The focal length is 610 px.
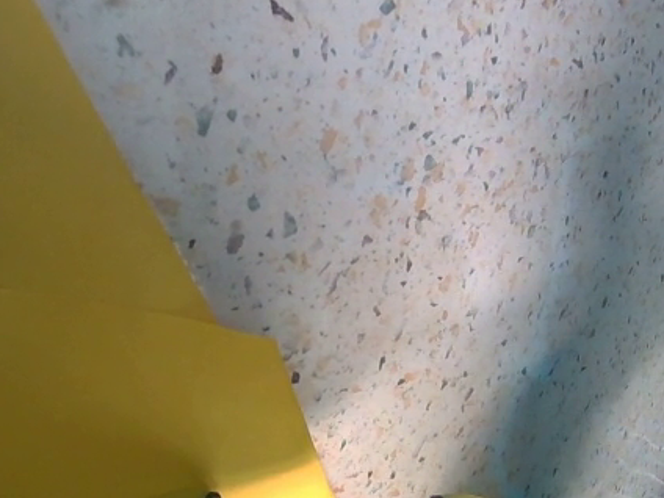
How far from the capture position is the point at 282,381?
97mm

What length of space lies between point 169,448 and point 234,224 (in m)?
0.033

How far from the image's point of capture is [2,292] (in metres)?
0.064

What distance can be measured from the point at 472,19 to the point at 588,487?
0.625 feet

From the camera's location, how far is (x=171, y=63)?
0.072 meters

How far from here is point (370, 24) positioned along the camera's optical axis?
9.3 centimetres

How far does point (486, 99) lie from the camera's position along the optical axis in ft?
0.389

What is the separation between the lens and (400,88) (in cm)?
10.1

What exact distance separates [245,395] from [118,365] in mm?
23

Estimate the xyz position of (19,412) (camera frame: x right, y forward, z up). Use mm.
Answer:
(-36, 67, -19)

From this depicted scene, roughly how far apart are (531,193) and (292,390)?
75 mm

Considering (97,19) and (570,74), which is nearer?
(97,19)

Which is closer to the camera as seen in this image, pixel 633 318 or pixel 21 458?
pixel 21 458

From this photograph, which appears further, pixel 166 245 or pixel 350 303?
pixel 350 303

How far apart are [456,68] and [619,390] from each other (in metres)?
0.164

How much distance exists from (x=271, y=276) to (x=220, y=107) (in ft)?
0.084

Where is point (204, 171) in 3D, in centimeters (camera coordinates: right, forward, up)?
(-1.6, 7.8, 1.0)

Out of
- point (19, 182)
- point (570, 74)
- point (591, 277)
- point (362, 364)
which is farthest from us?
point (591, 277)

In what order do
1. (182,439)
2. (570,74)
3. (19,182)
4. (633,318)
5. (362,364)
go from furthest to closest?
(633,318) → (570,74) → (362,364) → (182,439) → (19,182)

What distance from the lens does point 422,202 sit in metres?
0.112

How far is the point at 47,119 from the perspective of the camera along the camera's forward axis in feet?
0.208

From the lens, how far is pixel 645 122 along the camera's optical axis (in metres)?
0.177

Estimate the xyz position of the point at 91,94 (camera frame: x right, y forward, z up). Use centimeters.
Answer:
(-2.6, 6.6, 1.7)
